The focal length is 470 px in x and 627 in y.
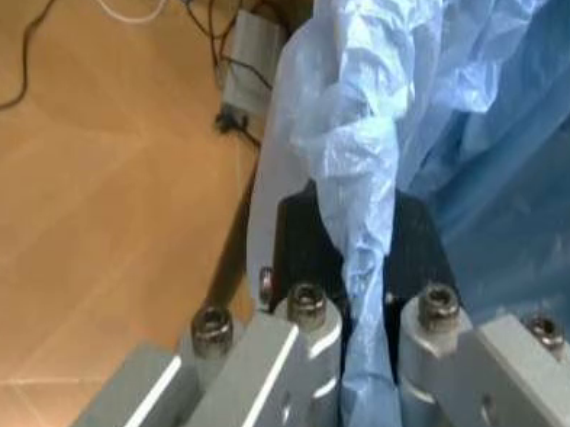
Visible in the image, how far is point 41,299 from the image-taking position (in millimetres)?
858

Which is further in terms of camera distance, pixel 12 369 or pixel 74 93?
pixel 74 93

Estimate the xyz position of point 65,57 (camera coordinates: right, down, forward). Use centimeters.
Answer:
(-48.8, -26.4, 106.6)

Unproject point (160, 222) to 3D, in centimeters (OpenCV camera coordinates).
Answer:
(-25.3, 1.3, 98.4)

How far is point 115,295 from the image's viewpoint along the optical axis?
900mm

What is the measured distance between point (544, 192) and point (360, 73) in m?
0.130

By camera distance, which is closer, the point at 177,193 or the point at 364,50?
the point at 364,50

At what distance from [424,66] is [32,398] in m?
0.851

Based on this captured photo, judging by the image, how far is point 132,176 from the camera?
100.4 cm

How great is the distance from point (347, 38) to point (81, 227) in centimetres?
91.9

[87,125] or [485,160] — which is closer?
[485,160]

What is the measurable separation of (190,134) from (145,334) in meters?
0.376

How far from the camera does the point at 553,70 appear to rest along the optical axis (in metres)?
0.167

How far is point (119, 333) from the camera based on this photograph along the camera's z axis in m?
0.877

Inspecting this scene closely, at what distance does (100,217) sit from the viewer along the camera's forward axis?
949 mm

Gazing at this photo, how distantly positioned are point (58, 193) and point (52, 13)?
0.370 meters

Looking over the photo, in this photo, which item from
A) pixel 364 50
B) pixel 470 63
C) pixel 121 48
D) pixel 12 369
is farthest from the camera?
pixel 121 48

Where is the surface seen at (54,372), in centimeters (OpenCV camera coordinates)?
(-38.6, 20.0, 82.1)

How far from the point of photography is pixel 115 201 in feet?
3.184

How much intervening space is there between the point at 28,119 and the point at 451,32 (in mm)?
1024

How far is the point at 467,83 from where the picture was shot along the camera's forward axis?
0.155 meters

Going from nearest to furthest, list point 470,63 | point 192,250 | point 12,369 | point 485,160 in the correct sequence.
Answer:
point 470,63 → point 485,160 → point 12,369 → point 192,250

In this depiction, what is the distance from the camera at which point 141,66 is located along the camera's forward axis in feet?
3.682
